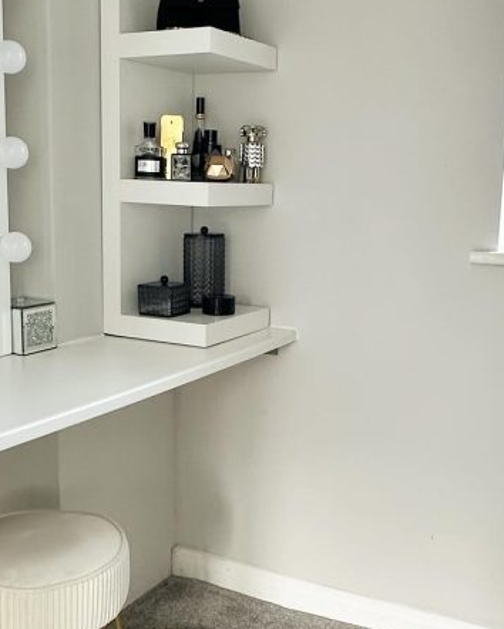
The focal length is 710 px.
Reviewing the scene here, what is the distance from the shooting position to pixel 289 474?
203 cm

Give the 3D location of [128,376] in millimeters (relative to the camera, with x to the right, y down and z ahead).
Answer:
(-249, 117, 1464)

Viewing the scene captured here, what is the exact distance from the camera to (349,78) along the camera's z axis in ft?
5.63

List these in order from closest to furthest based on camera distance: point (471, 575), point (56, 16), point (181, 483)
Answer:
point (56, 16) < point (471, 575) < point (181, 483)

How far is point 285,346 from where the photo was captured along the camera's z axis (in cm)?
194

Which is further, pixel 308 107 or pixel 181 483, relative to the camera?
pixel 181 483

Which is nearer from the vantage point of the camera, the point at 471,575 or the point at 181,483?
the point at 471,575

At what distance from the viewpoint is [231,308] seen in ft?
6.01

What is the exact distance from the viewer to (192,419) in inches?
83.8

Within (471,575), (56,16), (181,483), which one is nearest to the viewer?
(56,16)

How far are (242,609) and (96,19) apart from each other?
1.61m

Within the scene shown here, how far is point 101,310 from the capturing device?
71.2 inches

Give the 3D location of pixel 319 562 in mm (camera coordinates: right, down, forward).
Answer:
(183, 658, 2038)

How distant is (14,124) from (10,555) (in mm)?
916

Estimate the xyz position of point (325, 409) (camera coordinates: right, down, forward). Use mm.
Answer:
(195, 241, 1940)

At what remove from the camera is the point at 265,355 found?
6.52 ft

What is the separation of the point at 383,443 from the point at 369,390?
0.14 metres

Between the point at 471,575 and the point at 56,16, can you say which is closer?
the point at 56,16

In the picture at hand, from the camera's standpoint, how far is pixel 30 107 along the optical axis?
1569 mm

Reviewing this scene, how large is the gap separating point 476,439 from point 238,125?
1002 millimetres

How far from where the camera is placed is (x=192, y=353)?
5.41 ft

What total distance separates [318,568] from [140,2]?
157 centimetres

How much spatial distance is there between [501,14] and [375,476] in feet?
3.89
